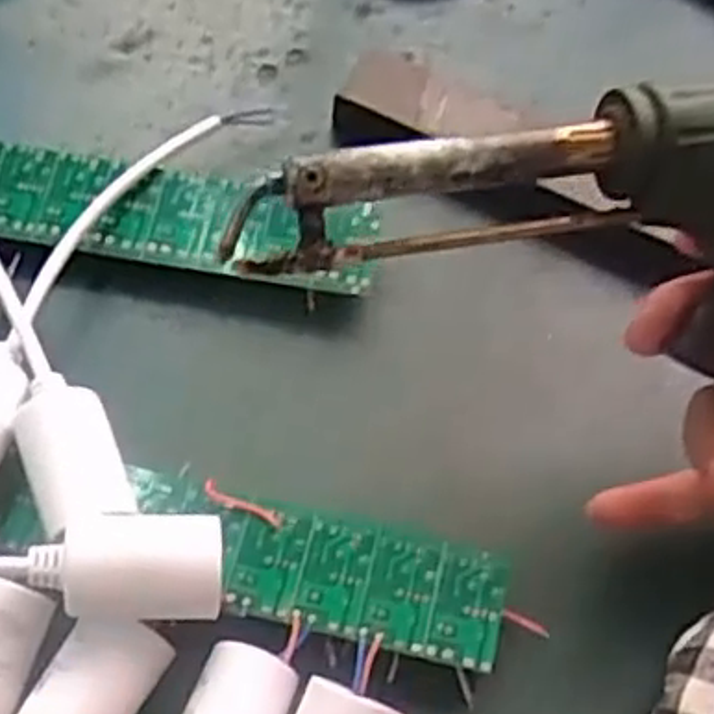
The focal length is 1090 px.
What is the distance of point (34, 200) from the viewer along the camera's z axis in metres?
0.40

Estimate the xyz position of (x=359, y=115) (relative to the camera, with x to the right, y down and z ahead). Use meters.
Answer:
(-0.001, -0.090, 0.438)

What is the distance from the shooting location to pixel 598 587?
35.0 cm

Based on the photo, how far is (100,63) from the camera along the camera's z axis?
0.46 meters

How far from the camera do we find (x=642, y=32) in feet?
1.56

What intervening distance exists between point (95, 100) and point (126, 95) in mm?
13

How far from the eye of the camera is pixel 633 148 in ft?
0.95

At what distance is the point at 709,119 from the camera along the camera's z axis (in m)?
0.29

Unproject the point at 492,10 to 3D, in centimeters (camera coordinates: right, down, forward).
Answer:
(5.3, -13.9, 48.1)

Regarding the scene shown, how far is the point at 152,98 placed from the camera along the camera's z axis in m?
0.45

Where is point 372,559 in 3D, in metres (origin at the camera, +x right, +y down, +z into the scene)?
(0.004, 0.064, 0.335)

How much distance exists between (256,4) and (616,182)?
0.24m

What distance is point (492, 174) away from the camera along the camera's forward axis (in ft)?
0.95

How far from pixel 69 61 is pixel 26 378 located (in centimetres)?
17.7

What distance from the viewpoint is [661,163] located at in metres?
0.29

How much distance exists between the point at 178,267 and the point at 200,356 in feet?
0.12

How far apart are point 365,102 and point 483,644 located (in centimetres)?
21.6

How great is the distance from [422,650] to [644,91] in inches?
6.39
